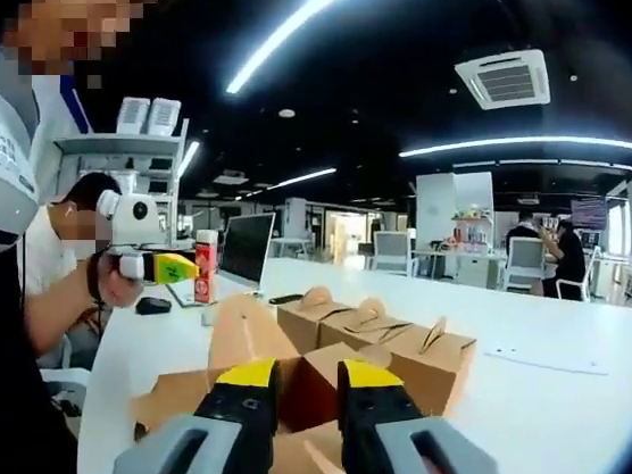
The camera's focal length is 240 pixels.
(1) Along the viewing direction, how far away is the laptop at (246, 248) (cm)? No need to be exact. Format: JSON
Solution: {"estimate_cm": 81}
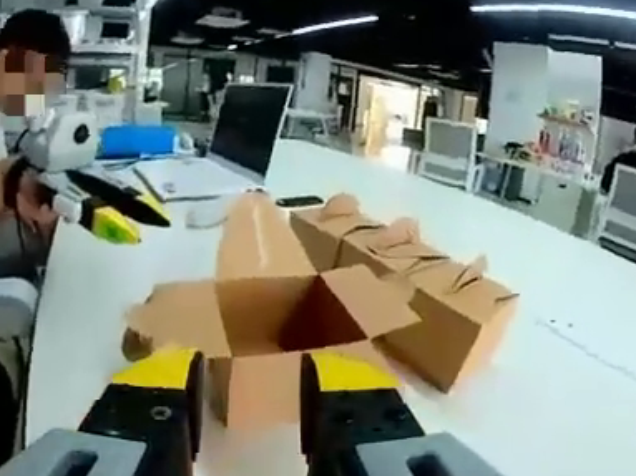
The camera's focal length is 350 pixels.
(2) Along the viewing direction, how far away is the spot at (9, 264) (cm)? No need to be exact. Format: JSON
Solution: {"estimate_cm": 61}
